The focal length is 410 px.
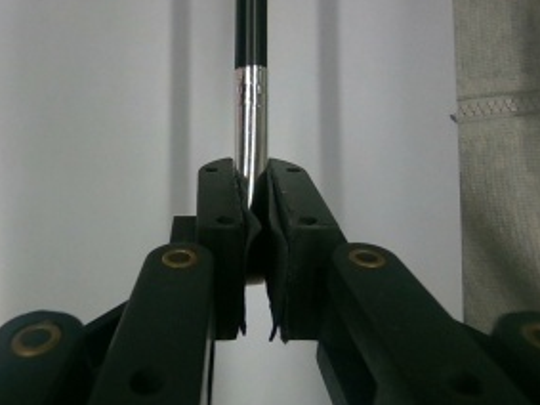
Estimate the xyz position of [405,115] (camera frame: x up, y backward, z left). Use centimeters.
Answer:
(3.5, -17.3, -5.3)

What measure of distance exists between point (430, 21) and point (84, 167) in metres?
0.151

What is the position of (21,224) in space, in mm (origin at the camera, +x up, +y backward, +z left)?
(-9, -154, 100)

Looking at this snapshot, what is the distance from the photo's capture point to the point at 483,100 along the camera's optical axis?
196 millimetres

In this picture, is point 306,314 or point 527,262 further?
point 527,262

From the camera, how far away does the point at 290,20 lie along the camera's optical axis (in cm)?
17.2

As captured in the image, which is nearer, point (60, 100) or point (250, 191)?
point (250, 191)

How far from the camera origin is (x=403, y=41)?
0.175 metres

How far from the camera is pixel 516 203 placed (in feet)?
0.620

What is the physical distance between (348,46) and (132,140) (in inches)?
3.74

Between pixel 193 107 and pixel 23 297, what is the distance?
0.102 m

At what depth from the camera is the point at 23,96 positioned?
158 mm

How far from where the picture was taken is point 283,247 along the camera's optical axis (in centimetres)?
8.4

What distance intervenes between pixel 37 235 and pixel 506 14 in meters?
0.220

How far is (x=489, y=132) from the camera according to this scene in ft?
0.634

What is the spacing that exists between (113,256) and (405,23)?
150mm

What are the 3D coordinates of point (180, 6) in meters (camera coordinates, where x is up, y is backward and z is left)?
(0.080, -0.167, 0.037)

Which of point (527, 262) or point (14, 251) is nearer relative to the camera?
point (14, 251)

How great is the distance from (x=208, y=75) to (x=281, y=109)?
32 millimetres

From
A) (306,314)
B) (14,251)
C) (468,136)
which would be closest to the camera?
(306,314)

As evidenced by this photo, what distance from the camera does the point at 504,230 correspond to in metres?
0.193

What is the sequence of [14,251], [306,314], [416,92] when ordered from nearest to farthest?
1. [306,314]
2. [14,251]
3. [416,92]

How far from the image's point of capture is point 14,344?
0.054 m
